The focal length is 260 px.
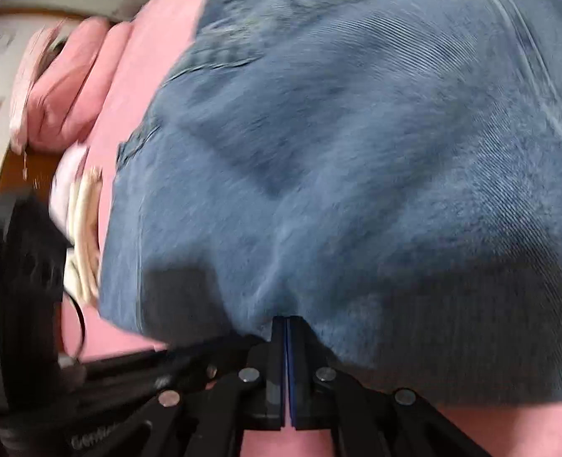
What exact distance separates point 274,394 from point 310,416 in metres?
0.01

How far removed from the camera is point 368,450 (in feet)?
0.14

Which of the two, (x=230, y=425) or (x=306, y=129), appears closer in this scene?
(x=230, y=425)

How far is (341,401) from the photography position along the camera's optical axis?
2.56 inches

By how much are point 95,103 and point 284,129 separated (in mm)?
1071

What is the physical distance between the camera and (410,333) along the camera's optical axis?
0.315ft

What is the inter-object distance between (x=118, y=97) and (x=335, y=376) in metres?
0.73

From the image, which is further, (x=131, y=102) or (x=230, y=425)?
(x=131, y=102)

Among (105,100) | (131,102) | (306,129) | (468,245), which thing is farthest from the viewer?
(105,100)

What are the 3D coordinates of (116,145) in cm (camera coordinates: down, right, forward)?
(-17.6, -33.0, 42.8)

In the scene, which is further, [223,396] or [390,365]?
[390,365]

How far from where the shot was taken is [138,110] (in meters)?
0.37

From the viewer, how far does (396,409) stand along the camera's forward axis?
0.06 meters

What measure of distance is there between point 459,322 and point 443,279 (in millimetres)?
21

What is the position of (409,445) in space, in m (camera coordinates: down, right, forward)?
(0.059, 0.037, 0.045)

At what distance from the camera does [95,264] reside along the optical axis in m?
0.42

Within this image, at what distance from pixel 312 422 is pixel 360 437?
0.02 meters

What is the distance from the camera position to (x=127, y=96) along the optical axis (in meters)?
0.45

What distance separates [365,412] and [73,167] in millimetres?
1032

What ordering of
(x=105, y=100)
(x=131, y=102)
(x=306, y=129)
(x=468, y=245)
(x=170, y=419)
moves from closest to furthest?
(x=170, y=419), (x=468, y=245), (x=306, y=129), (x=131, y=102), (x=105, y=100)

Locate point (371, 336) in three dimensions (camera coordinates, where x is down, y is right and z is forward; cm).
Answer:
(4.8, 4.2, 10.5)

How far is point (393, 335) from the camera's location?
100mm

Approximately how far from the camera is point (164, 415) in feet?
0.18
